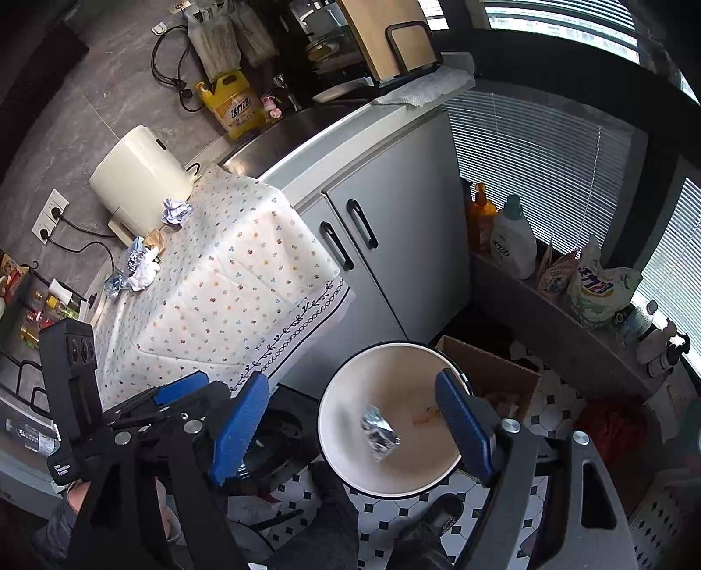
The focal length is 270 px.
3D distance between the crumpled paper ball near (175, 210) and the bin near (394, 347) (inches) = 19.5
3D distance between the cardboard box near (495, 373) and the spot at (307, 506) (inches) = 37.1
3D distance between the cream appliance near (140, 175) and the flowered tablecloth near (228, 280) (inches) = 15.7
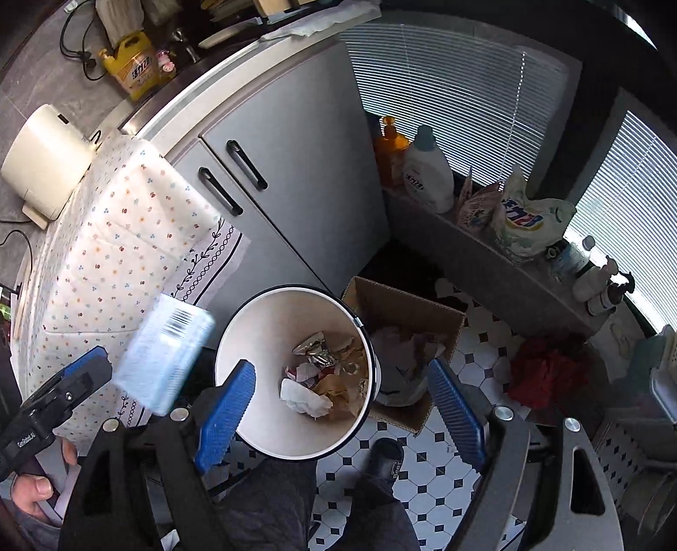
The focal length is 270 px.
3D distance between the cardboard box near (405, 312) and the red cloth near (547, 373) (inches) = 20.7
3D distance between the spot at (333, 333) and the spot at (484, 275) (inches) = 21.4
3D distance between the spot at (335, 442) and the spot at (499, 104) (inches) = 26.6
